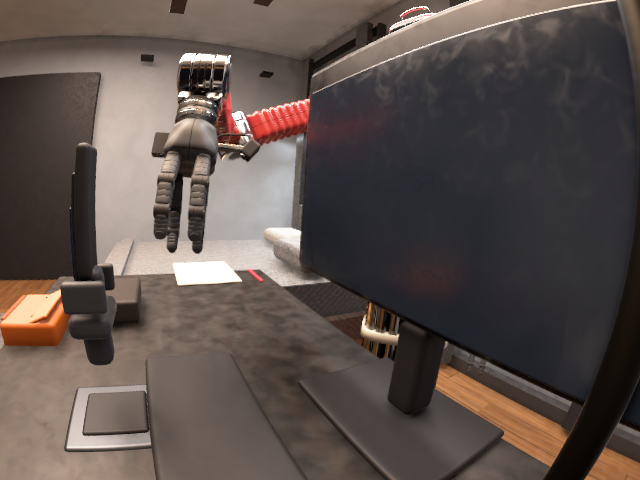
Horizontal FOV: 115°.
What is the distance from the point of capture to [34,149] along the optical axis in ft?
7.682

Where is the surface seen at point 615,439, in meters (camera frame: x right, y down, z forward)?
(1.417, 0.957, 0.838)

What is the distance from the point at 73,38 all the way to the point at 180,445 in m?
4.219

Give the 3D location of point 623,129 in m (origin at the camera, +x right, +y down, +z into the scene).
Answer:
(0.215, -0.078, 0.143)

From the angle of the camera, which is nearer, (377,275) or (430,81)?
(430,81)

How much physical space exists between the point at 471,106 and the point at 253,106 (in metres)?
3.797

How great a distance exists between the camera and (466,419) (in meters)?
0.355

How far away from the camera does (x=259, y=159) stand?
3784 millimetres

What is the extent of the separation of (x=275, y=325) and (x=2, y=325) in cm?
58.0

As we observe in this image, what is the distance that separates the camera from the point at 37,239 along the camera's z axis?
2.513 m

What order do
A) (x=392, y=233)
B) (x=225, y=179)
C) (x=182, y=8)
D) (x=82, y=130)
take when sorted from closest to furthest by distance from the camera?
(x=392, y=233) < (x=182, y=8) < (x=82, y=130) < (x=225, y=179)

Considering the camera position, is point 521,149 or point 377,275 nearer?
point 521,149

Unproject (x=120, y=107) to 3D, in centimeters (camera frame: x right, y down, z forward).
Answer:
(-221.4, -147.0, 285.8)

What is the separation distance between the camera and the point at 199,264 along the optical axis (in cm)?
109.5

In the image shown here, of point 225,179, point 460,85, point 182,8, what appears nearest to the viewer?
point 460,85

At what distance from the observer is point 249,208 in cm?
383.3

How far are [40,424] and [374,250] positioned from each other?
506 millimetres

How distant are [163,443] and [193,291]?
59.8 cm

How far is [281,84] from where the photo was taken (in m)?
3.731

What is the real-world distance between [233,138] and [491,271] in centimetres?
56.9

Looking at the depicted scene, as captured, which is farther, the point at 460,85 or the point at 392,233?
the point at 392,233

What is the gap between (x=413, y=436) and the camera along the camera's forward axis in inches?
13.00

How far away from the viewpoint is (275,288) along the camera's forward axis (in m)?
0.929
